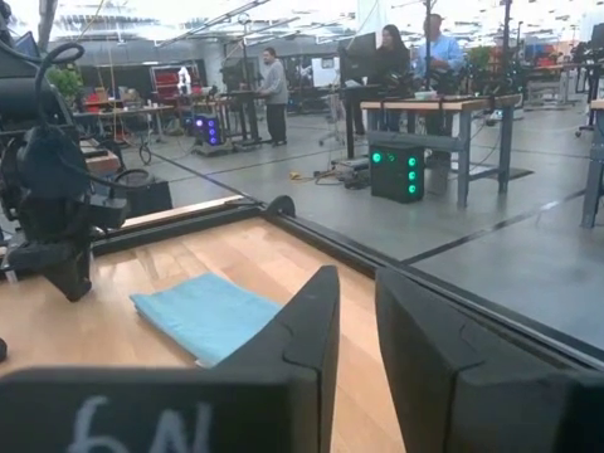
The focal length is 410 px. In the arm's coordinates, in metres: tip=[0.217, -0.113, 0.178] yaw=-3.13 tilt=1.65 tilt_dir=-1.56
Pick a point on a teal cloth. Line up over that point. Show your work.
Teal cloth: at (209, 313)
Spot straight below the gripper: below the picture
Error right in the picture ≈ -0.145 m
Error up in the picture ≈ 0.313 m
Picture right, in the arm's axes = (cos(yaw), sin(yaw)) = (cos(-3.13), sin(-3.13)) = (-1.000, -0.012)
Picture up, in the arm's axes = (-sin(yaw), cos(yaw)) = (0.012, -1.000)
Move = error right × picture right + error up × picture up = -0.145 × (-1.000, -0.012) + 0.313 × (0.012, -1.000) = (0.149, -0.311) m
Target = tip + move = (0.217, -0.113) + (0.149, -0.311) = (0.366, -0.424) m
Distance to move = √(0.149² + (-0.311)²) = 0.345 m
Lined up before the move (within 0.02 m)? 0.345 ≥ 0.02, so no
